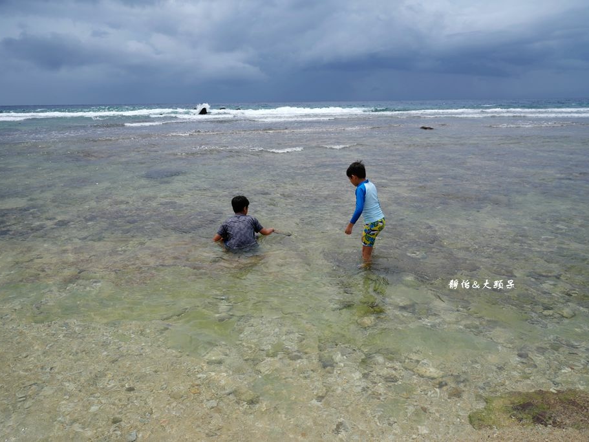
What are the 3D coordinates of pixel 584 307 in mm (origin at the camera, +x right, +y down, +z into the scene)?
(2796, 829, 3905)

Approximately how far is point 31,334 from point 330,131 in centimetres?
2257

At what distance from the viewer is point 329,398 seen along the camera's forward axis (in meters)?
2.73

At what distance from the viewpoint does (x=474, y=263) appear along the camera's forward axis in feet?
16.3

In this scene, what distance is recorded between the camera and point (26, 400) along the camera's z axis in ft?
8.80

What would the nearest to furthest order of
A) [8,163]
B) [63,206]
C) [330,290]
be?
[330,290], [63,206], [8,163]

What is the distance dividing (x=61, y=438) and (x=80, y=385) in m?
0.46

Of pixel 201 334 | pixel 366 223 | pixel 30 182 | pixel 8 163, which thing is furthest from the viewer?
pixel 8 163

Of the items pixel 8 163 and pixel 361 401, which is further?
pixel 8 163

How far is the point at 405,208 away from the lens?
7.31 m

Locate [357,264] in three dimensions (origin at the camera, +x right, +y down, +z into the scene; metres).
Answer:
(0.79, 0.55, 5.04)

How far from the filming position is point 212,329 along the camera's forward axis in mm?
3555

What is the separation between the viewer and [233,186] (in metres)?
9.26

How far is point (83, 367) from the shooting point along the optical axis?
3.02 meters

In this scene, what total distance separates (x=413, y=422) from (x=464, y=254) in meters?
3.19

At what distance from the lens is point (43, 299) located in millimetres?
4056

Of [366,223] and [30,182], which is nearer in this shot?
[366,223]

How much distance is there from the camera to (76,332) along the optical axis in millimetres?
3475

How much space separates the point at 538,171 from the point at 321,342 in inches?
374

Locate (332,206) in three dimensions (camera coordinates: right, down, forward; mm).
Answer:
(725, -271, 7611)

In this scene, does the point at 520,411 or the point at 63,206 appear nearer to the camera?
the point at 520,411

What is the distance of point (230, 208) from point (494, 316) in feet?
16.5

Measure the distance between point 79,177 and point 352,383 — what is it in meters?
9.87
